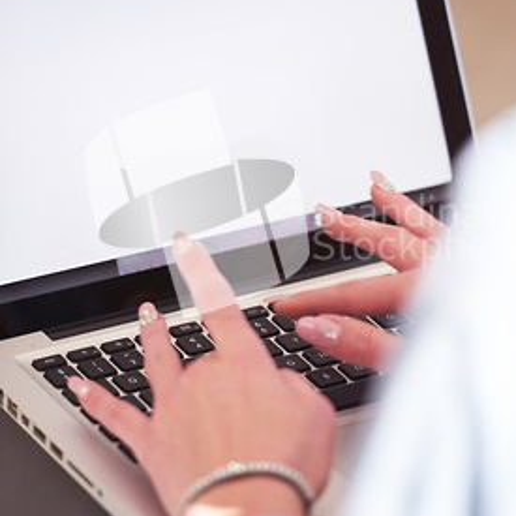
<question>how far is the bracelet near [233, 475] from the laptop keyboard near [197, 344] in real life
[inches] Roughly is fine.</question>
<answer>roughly 8 inches</answer>
<question>What is the longest measurement of the bracelet near [233, 475]? [inches] Roughly is fine.</question>
<answer>roughly 2 inches</answer>
<question>Find the depth of the bracelet near [233, 475]. [inches] Roughly is fine.</question>
<answer>roughly 23 inches</answer>
<question>Give me the range from the camera to the laptop keyboard. [inches] Roughly is fine.</question>
<answer>roughly 30 inches</answer>
